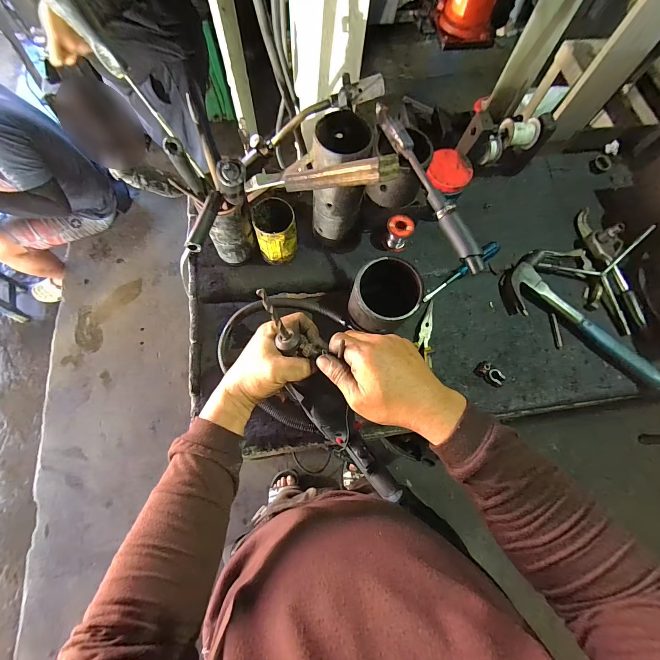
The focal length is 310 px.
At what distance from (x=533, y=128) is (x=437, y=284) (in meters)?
0.328

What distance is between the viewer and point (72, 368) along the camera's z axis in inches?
49.70

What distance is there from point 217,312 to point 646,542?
2.189 m

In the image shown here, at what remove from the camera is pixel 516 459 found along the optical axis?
0.951 ft

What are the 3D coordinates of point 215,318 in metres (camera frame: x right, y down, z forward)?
(-0.220, -0.022, 0.607)

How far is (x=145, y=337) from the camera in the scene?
1.330 m

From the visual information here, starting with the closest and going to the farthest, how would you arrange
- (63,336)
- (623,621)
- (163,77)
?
1. (623,621)
2. (163,77)
3. (63,336)

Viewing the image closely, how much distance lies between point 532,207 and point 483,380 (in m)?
0.404

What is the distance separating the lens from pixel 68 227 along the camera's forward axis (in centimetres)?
128.1

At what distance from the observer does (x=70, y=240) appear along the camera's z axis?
1307mm

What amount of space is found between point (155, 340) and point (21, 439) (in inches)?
27.45

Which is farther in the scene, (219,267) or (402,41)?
(402,41)

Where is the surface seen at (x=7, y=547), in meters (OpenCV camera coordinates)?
(-1.199, 0.808, 1.170)

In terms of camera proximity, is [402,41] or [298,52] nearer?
[298,52]

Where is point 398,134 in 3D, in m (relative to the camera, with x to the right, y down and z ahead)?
(0.094, -0.268, 0.431)

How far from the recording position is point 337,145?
50.7cm

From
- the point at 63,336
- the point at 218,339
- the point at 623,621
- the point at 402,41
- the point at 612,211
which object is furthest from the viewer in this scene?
the point at 402,41

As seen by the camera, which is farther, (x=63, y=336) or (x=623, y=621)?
(x=63, y=336)

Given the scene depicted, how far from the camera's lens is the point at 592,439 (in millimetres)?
1602

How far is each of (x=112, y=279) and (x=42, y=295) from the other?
0.411 meters

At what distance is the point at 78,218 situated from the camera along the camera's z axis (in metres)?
1.298

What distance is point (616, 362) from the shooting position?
57.6cm

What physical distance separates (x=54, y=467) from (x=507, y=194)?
5.388 ft
